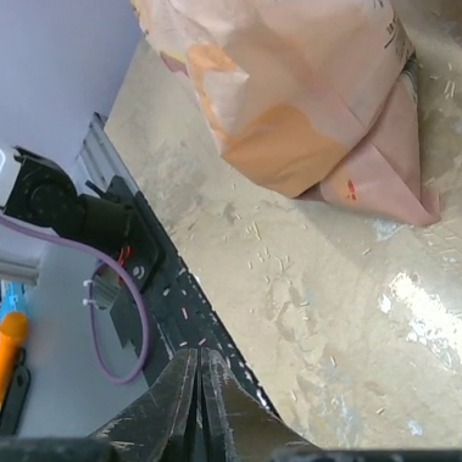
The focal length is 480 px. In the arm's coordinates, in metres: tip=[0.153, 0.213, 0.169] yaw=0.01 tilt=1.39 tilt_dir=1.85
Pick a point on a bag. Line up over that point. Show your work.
Bag: at (304, 83)
Spot straight below the gripper: (459, 402)
Offset right in the picture ≈ 0.007 m (measured in the arm's xy plane; from this camera angle, the point appears left of the landing spot)
Offset up in the picture ≈ 0.139 m
Picture right, in the arm's axes = (cos(yaw), sin(yaw)) = (cos(0.01), sin(0.01)) = (1.000, 0.010)
Picture up, in the arm's axes = (-sin(yaw), cos(yaw)) = (-0.010, 1.000)
Move = offset right × picture right + offset up × picture up = 0.007 × (1.000, 0.010) + 0.139 × (-0.010, 1.000) = (0.006, 0.139) m
Goal = tip + move = (0.153, 0.213) + (0.006, 0.139) = (0.159, 0.352) m
Length of the move = √(0.006² + 0.139²) = 0.139 m
Already lined up (within 0.02 m)? 0.139 ≥ 0.02, so no
